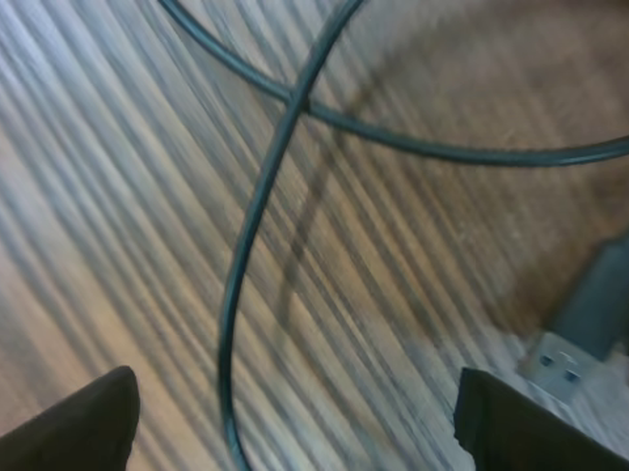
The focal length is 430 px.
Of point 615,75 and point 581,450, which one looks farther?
point 615,75

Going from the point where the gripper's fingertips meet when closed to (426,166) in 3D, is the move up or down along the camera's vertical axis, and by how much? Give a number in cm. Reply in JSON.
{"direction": "up", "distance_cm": 5.1}

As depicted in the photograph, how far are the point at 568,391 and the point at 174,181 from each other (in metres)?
0.116

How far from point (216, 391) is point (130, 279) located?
0.042 m

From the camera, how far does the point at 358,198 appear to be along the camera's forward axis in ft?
0.352

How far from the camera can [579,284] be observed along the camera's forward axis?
0.103 meters

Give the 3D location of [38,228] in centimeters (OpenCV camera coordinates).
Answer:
(-8.3, -0.2, 12.5)

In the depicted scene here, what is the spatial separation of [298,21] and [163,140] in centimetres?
4.6

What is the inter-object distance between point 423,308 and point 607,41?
0.072m

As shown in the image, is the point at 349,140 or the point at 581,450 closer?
the point at 581,450

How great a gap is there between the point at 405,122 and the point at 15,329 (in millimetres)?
135

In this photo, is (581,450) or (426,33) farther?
(426,33)

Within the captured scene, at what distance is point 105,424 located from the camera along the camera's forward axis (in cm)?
7.7

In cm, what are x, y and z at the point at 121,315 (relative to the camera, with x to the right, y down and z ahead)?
(-5.8, 2.4, 12.6)

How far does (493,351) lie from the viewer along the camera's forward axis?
11.0 centimetres

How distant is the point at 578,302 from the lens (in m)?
0.104

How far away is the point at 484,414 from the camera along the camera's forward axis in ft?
0.277

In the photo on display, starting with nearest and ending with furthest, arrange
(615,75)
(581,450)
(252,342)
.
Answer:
(581,450), (615,75), (252,342)

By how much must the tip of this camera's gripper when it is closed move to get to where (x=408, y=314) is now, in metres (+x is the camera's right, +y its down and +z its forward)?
(0.027, -0.014, 0.017)

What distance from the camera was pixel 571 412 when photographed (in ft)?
0.362

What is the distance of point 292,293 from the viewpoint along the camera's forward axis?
0.379 feet

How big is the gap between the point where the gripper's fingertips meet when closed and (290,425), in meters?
0.037

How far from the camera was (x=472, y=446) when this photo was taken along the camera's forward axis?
0.090 meters

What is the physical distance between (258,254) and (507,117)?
70mm

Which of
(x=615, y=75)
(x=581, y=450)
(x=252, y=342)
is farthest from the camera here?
(x=252, y=342)

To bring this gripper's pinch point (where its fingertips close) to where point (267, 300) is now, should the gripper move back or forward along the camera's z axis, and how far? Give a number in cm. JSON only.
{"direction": "forward", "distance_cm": 2.2}

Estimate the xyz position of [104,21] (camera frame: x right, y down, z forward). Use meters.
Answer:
(-0.055, -0.056, 0.109)
